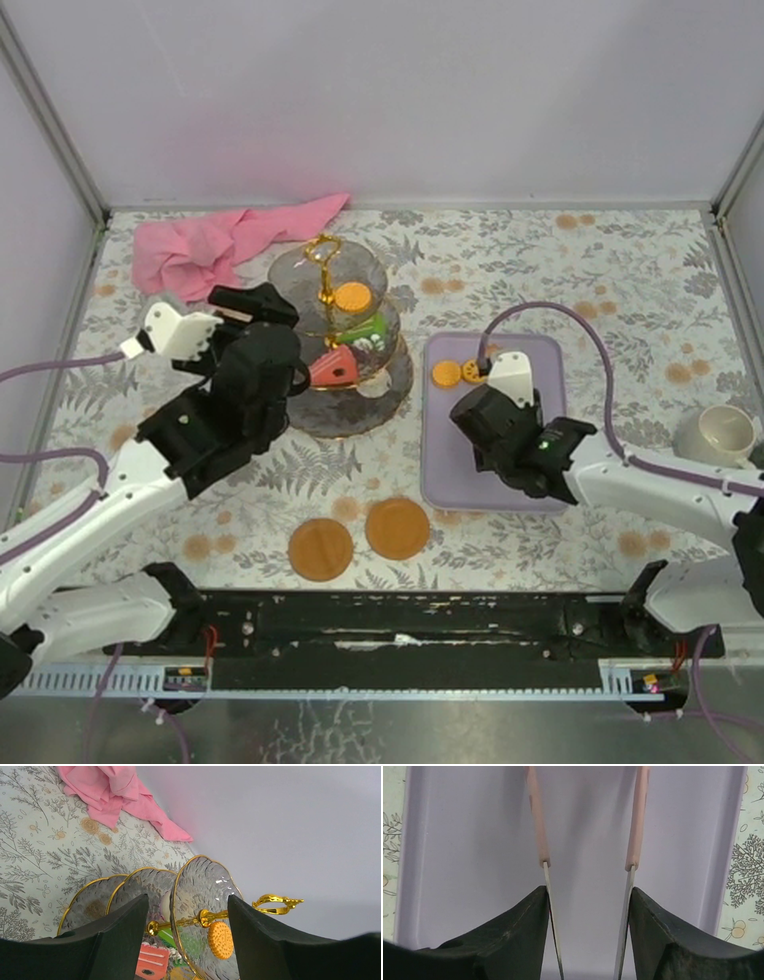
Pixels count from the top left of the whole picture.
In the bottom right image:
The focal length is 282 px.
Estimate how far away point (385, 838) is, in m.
0.18
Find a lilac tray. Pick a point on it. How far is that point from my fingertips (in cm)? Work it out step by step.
Where the fingertips would meet: pixel (588, 893), depth ≈ 14.9 cm
Lilac tray: pixel (467, 831), depth ≈ 18.9 cm
Forward = object depth − fingertip depth = 18.9 − 14.9 = 4.0 cm
Right of the fingertips ≈ -8.2 cm
Down from the fingertips ≈ -3.7 cm
Distance = √(forward² + right² + down²) = √(4.0² + (-8.2)² + (-3.7)²) = 9.8 cm
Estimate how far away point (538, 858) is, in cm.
19.5
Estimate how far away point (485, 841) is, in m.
0.19
